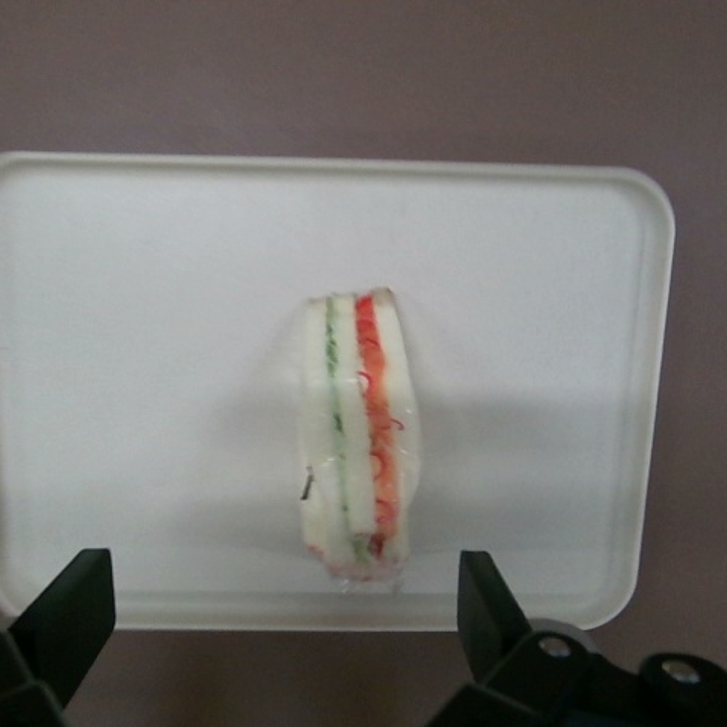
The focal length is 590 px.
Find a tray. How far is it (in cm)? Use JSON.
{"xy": [118, 379], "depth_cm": 33.0}
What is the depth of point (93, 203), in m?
0.315
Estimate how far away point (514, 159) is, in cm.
32.0
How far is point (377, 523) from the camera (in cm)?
30.5
